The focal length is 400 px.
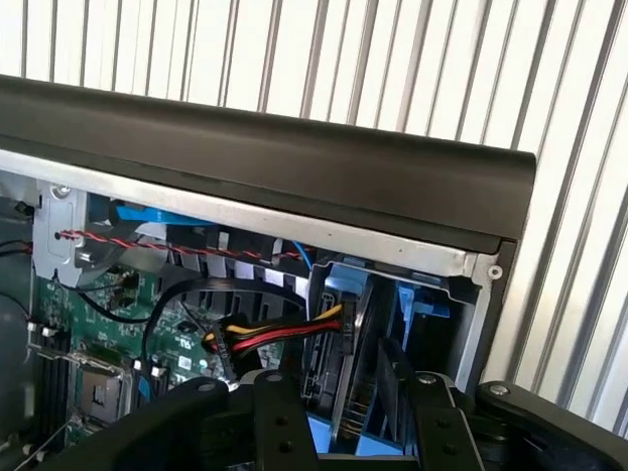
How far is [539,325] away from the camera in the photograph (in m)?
0.296

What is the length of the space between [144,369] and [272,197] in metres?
0.287

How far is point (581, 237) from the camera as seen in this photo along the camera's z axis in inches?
11.07

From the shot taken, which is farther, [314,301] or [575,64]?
[575,64]

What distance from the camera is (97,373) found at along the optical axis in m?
0.397

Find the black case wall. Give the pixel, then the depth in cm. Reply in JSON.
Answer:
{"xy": [291, 164], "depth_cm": 15.5}

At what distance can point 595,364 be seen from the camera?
0.287 meters

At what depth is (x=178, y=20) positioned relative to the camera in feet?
1.153

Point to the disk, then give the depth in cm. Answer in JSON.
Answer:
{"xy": [354, 332], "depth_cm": 17.2}

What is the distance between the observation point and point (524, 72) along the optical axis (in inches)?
10.92

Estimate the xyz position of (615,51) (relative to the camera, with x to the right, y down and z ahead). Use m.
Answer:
(0.197, -0.120, 0.260)

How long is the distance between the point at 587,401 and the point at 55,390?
1.646 ft

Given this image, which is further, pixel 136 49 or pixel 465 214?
pixel 136 49

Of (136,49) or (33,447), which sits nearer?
(136,49)

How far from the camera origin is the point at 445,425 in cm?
8.4

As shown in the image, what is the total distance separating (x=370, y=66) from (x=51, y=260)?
283 mm

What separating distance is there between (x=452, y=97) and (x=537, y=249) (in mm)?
129

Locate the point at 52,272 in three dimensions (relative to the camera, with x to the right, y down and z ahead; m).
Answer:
(-0.197, 0.028, 0.295)

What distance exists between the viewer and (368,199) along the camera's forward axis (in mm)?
148
